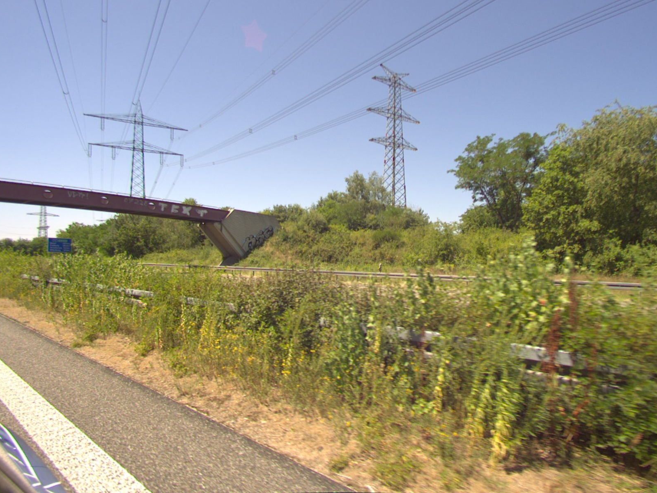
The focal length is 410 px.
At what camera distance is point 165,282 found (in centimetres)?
765

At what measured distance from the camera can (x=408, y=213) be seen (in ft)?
178

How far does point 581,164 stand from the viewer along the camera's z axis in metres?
27.7

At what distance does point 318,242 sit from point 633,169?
30217 millimetres

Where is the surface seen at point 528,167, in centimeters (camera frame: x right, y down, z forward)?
(2107, -808, 4222)

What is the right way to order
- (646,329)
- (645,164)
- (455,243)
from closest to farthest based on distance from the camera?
(646,329) → (645,164) → (455,243)

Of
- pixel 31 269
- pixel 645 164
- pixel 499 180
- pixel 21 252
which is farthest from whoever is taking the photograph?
pixel 499 180

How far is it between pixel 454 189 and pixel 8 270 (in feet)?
126

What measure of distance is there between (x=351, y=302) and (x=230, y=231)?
32.8m

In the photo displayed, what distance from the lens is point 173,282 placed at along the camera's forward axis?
23.6 feet

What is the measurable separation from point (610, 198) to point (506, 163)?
50.3 ft

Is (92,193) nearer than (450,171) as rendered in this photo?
Yes

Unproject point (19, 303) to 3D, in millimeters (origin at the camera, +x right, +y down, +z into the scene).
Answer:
(-8288, 1498, 11347)

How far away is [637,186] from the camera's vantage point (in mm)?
24931

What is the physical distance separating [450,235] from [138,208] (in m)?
27.7

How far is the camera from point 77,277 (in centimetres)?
996

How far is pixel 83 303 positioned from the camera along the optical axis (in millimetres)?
9417

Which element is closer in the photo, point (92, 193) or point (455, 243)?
point (455, 243)

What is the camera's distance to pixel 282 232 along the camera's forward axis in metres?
48.0

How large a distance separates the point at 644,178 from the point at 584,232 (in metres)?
4.17

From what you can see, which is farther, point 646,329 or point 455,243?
point 455,243

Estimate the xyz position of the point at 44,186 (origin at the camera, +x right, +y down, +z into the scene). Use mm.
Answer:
(-22090, -4531, 32825)

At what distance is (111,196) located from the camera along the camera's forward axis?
36.2m
